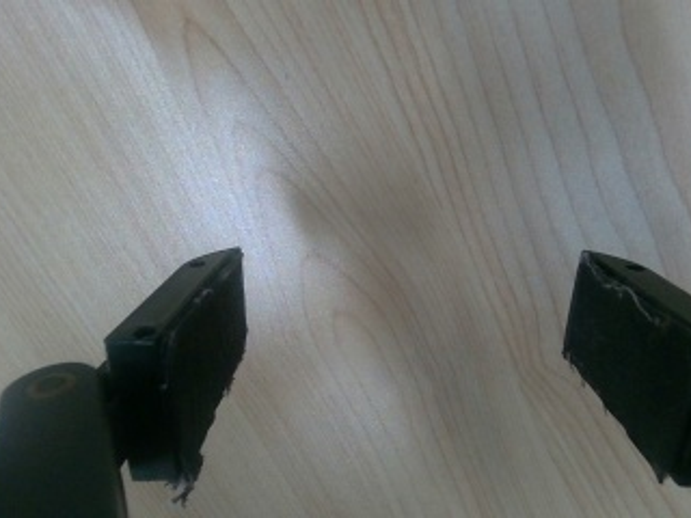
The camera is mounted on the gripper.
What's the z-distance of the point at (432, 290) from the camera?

151 mm

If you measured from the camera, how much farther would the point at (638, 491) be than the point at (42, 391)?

105 mm

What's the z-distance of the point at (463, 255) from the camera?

148 mm

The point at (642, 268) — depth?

89 mm

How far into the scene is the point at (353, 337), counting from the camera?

156 mm

